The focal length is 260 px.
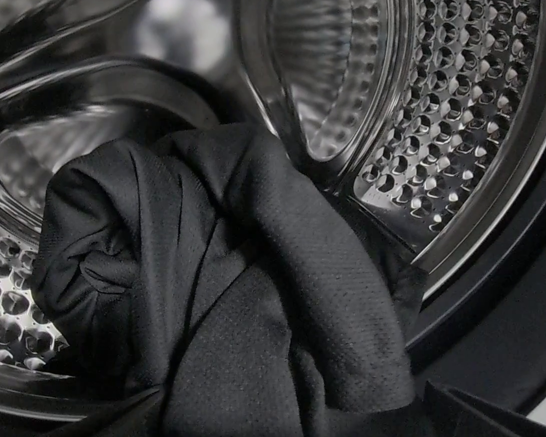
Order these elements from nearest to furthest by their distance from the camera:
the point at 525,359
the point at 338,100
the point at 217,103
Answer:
the point at 525,359, the point at 217,103, the point at 338,100

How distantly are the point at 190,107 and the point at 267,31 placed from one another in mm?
91

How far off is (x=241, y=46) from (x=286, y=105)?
7.1cm

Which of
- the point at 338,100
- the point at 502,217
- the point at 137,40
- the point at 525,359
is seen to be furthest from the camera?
the point at 338,100

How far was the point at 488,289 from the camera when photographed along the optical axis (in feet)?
0.324

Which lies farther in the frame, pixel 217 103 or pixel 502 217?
pixel 217 103

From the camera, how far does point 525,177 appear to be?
0.097m

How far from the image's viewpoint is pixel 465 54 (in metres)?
0.188

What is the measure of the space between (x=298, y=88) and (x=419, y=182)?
6.13 inches

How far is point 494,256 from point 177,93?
0.243 m

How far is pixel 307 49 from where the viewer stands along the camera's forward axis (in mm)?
237

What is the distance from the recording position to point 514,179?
0.341ft

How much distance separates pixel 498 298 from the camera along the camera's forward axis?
9.4 centimetres

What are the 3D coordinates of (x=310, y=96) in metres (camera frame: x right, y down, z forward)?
(0.037, -0.131, 0.268)

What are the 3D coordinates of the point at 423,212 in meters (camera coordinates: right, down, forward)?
(0.148, -0.009, 0.233)

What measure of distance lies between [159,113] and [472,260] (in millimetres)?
244

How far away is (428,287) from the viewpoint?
4.79 inches

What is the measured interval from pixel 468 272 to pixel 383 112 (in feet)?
0.803

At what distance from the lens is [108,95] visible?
7.38 inches

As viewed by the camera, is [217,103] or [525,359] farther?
[217,103]

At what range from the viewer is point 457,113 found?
21.1 cm

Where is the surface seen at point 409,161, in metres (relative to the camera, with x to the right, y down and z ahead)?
(0.145, -0.065, 0.259)

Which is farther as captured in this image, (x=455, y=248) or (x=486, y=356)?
(x=455, y=248)
